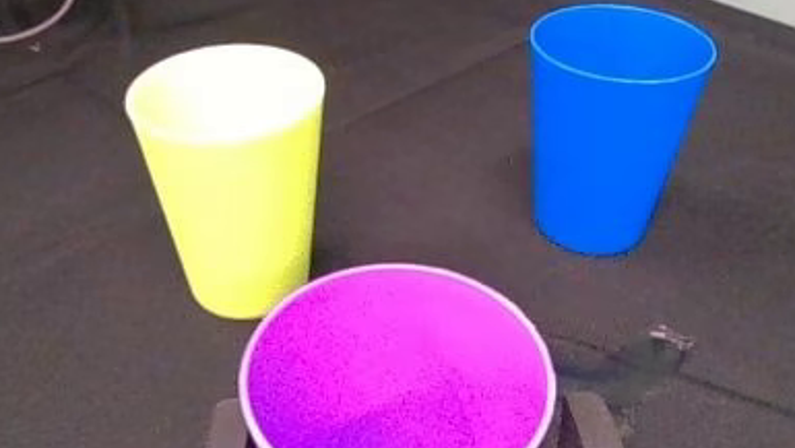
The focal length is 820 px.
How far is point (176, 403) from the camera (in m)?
0.26
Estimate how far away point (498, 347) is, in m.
0.18
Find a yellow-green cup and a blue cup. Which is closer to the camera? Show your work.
Yellow-green cup: pixel (230, 174), depth ~ 24.2 cm
Blue cup: pixel (616, 122), depth ~ 27.3 cm
Comparison: 24.2 < 27.3
Closer: yellow-green cup
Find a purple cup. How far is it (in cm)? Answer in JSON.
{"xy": [401, 422], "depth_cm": 21.0}
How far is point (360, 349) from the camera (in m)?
0.20
